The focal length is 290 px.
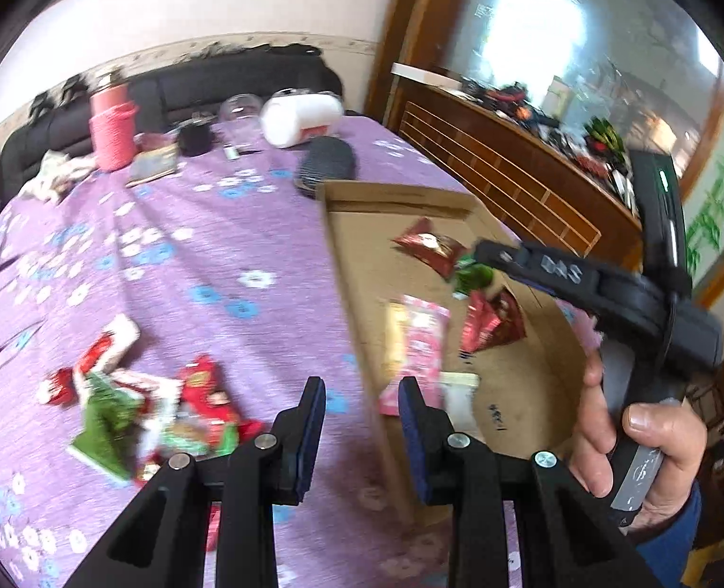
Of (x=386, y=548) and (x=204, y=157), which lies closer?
(x=386, y=548)

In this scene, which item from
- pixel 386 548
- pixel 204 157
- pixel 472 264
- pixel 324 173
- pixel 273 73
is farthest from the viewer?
pixel 273 73

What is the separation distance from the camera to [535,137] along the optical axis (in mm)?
710

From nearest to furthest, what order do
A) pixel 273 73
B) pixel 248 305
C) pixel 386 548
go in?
pixel 386 548
pixel 248 305
pixel 273 73

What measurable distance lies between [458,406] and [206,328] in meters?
0.18

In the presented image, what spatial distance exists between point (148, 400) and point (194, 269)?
0.12 m

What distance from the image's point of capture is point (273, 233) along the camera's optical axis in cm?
27.6

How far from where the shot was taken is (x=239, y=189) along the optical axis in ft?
1.05

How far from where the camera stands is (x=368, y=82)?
1336 mm

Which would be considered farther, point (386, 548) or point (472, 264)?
point (472, 264)

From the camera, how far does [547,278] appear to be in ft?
0.40

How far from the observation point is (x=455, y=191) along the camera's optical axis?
0.33 meters

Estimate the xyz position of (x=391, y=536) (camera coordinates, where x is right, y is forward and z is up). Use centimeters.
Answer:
(1.8, 12.9, -14.4)

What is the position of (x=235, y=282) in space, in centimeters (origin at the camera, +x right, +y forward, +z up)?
(-10.5, 22.8, 1.1)

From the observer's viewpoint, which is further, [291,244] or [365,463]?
[291,244]

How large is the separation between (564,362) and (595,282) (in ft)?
0.58

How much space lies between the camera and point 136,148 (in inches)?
13.84

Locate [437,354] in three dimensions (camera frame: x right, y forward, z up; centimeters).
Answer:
(5.0, 18.5, -4.0)

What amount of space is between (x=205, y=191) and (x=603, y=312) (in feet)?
1.27

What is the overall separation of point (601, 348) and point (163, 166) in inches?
20.91

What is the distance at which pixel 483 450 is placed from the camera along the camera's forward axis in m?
0.07

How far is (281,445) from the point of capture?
0.244 ft

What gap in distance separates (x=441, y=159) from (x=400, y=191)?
87.1cm
